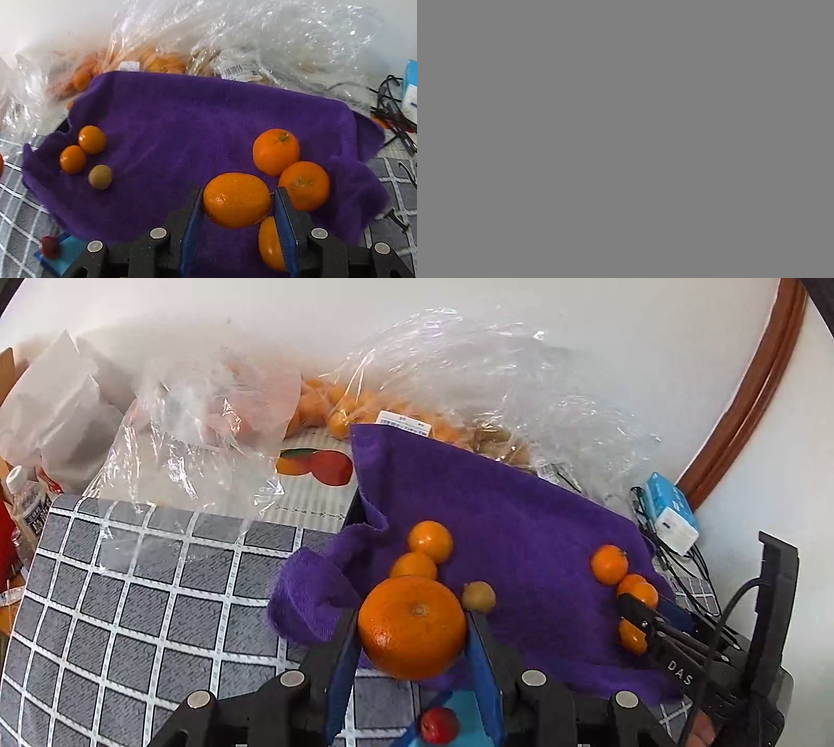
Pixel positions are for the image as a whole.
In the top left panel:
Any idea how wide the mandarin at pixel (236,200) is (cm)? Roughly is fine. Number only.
4
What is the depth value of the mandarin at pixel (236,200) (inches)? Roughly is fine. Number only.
4
